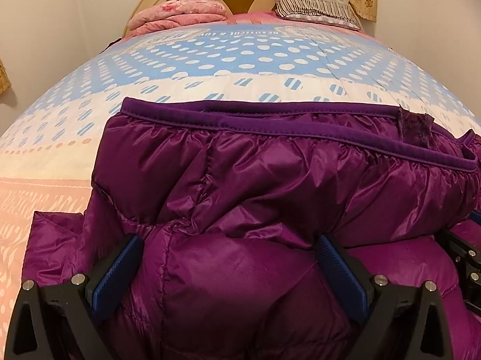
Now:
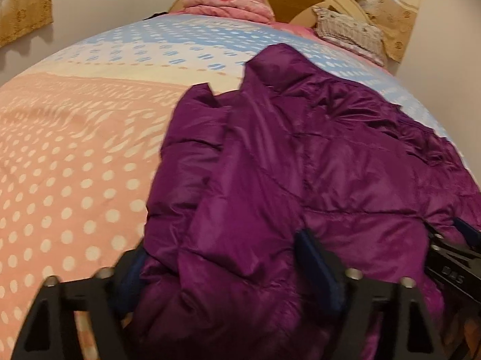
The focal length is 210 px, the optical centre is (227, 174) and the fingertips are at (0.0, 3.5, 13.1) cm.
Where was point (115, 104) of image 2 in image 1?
[21, 232]
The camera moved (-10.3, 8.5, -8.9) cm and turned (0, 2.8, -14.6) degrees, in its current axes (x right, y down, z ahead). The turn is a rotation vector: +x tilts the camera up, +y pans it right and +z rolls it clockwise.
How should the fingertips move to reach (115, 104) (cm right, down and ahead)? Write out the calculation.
In image 1: (21, 232)
Lens distortion: too large to triangulate
Estimated depth ≈ 21.2 cm
Right of the camera ≈ -13.2 cm
Down from the camera ≈ -8.3 cm
Offset = (right, down, depth) - fingertips = (-13.2, -8.3, 21.2) - (0.0, 3.5, 13.1) = (-13.2, -11.8, 8.1) cm
Would the fingertips close on that exact spot? no
